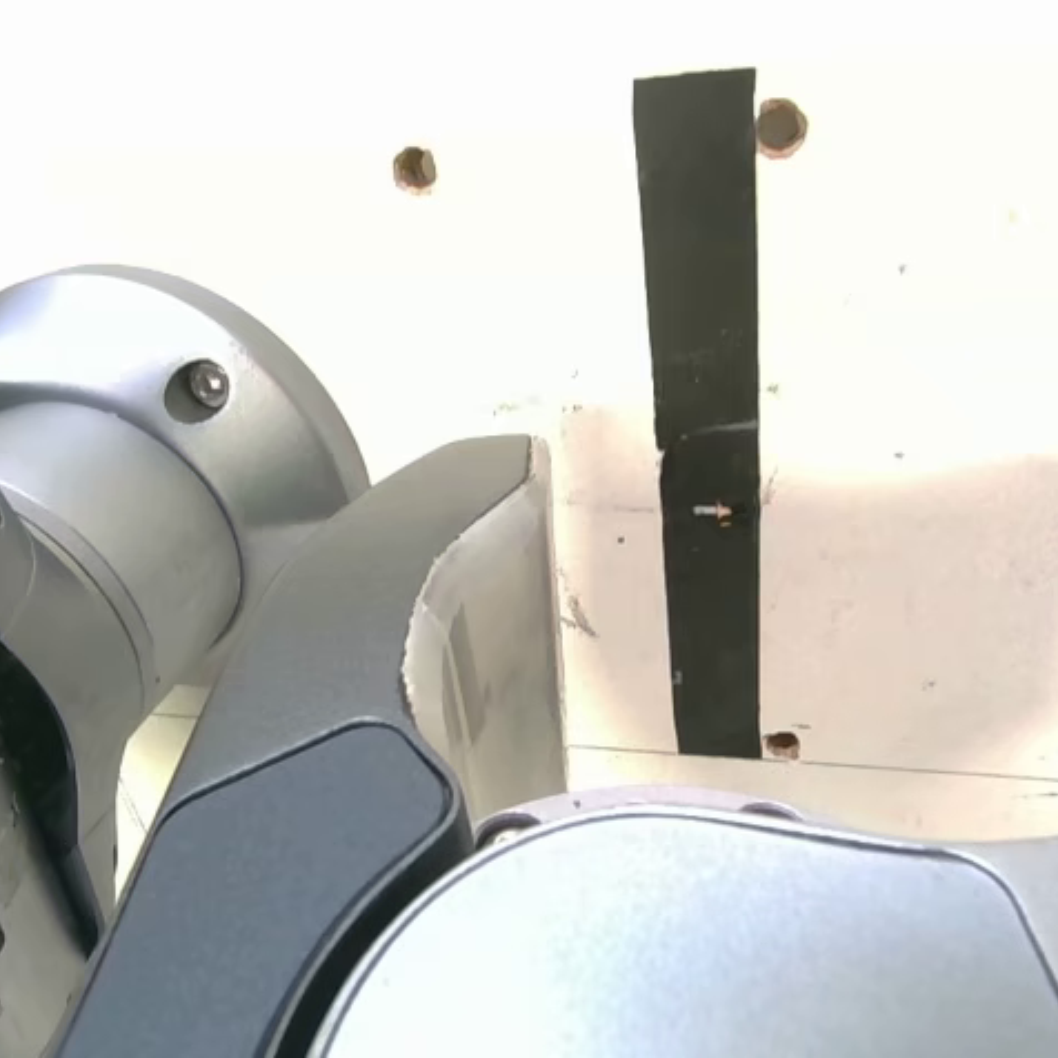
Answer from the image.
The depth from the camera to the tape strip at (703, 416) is 17.0 centimeters.
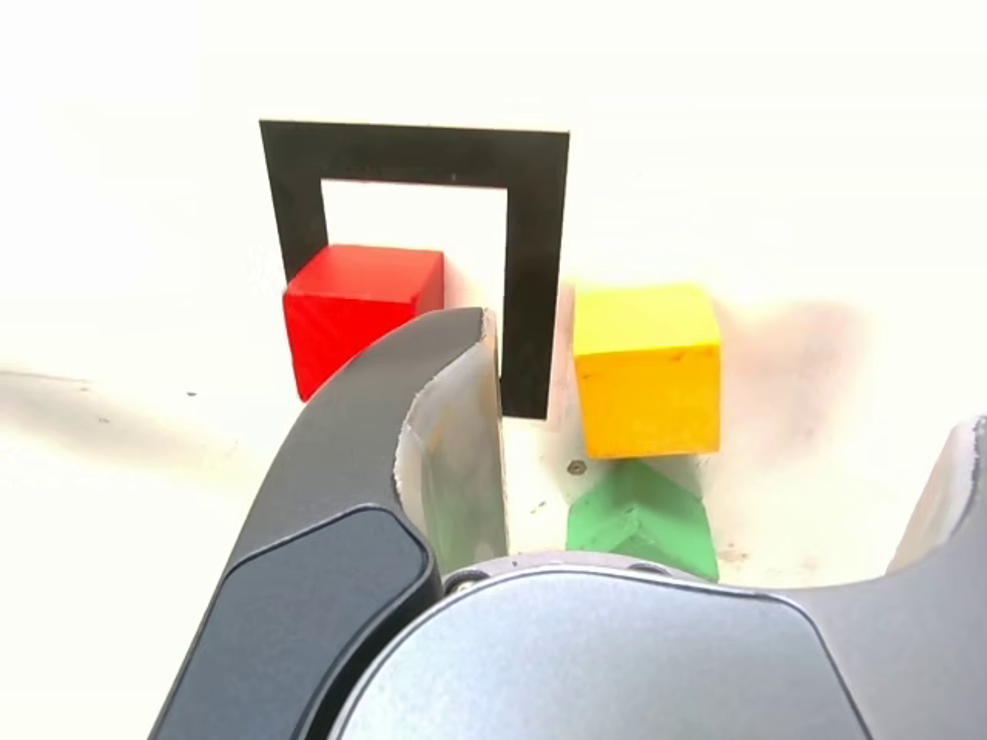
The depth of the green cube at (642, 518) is 21.1 centimeters.
